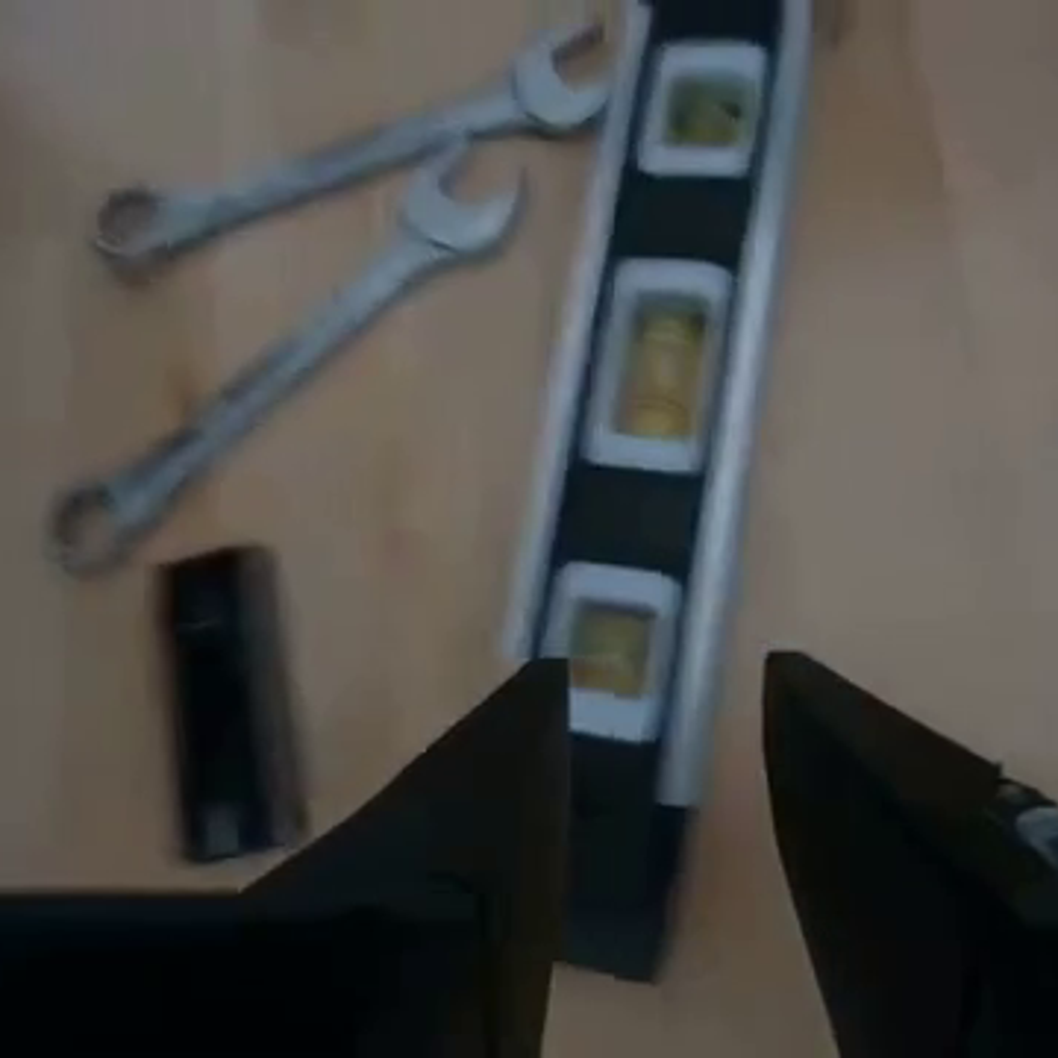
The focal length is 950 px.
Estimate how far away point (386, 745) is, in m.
0.205
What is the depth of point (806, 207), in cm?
20.9
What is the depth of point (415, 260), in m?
0.229
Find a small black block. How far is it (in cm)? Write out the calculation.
Pixel: (227, 706)
Opposite edges: (216, 551), (245, 852)
Size in pixels = √((245 - 216)² + (852 - 551)²) = 302 px
Real size ≈ 6.5 cm
Depth = focal length · real size / size in pixels = 950 · 6.5 / 302 = 20.4 cm
